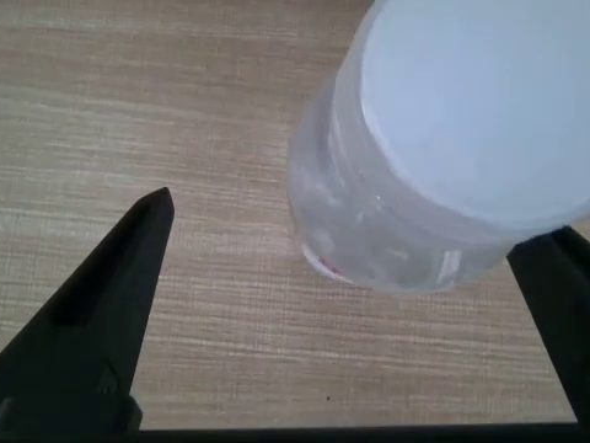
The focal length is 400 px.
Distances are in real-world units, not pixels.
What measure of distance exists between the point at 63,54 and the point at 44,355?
27.9 cm

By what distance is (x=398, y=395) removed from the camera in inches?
9.94

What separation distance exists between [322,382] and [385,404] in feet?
0.137

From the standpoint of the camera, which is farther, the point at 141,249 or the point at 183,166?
the point at 183,166

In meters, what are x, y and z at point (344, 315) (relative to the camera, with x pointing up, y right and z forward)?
(-0.060, 0.032, 0.259)

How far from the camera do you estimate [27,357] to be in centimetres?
7.1

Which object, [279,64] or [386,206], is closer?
[386,206]

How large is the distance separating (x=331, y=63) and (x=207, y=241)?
0.154 m

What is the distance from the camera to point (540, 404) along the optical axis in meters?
0.252

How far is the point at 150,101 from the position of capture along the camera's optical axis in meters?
0.277

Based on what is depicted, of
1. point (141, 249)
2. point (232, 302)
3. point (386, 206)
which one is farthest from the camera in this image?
point (232, 302)

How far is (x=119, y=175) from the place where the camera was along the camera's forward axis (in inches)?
10.55

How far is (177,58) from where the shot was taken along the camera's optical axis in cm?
28.4

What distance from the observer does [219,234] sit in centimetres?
26.4

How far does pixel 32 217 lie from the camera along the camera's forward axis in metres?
0.261

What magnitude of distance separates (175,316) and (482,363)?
198mm

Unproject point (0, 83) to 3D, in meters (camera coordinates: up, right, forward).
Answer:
(0.096, -0.205, 0.276)
